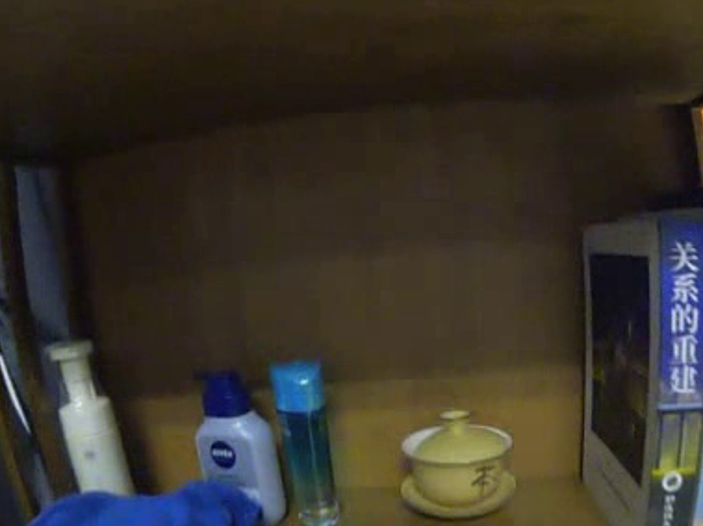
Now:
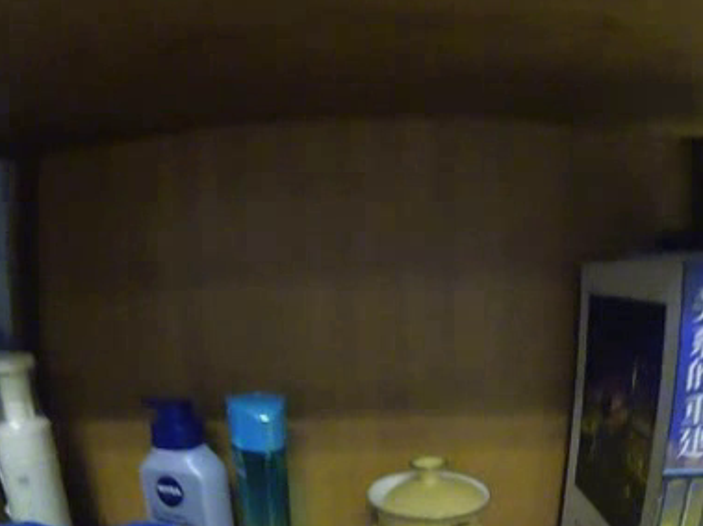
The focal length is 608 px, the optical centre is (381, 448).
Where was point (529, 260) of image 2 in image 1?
[533, 227]
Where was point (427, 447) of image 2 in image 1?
[454, 401]
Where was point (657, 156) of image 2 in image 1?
[644, 124]
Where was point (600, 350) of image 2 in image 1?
[602, 304]
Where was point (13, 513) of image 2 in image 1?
[82, 484]
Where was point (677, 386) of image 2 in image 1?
[663, 329]
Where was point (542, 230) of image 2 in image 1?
[543, 199]
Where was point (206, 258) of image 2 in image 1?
[240, 244]
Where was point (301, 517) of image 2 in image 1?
[343, 472]
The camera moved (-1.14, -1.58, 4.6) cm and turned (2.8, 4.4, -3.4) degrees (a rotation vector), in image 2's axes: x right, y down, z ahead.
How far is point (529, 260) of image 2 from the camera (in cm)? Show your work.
Match in image 1: (533, 227)
Lens distortion: too large to triangulate
Estimated depth ≈ 43.1 cm
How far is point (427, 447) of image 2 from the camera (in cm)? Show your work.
Match in image 1: (454, 401)
Lens distortion: too large to triangulate
Estimated depth ≈ 47.6 cm
